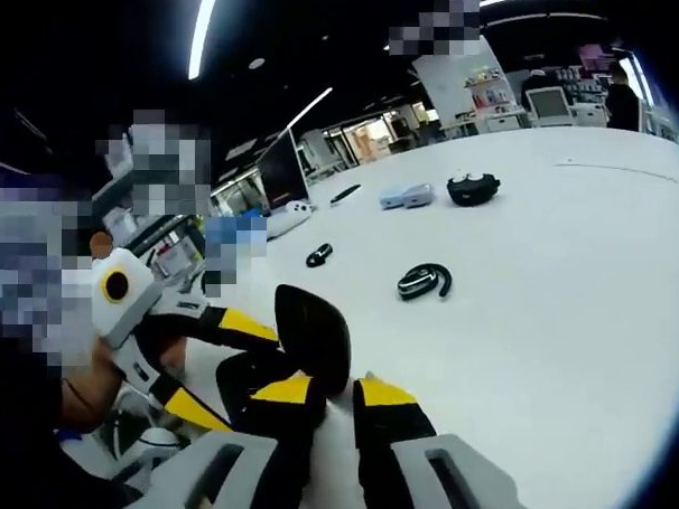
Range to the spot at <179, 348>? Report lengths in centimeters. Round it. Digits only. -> 18
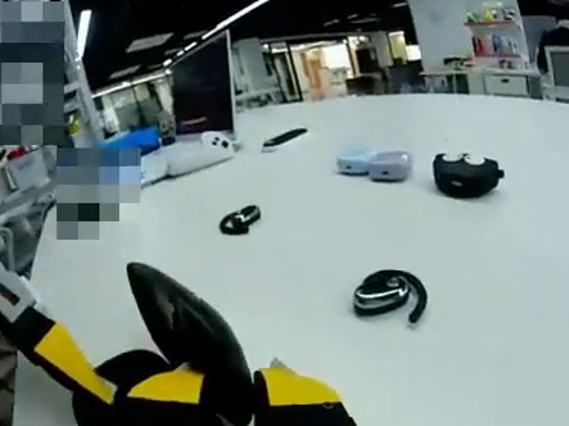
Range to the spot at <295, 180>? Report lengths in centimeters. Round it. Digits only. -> 41
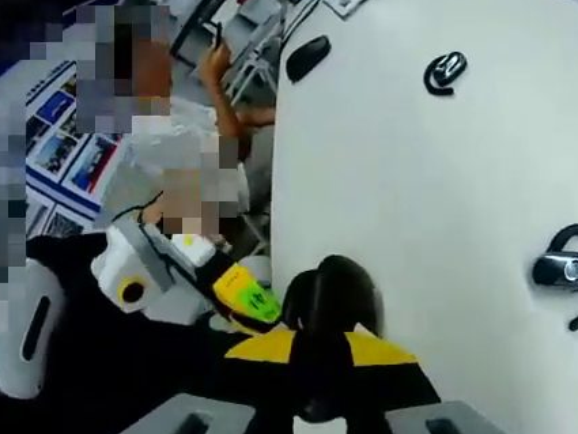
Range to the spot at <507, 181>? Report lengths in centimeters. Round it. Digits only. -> 13
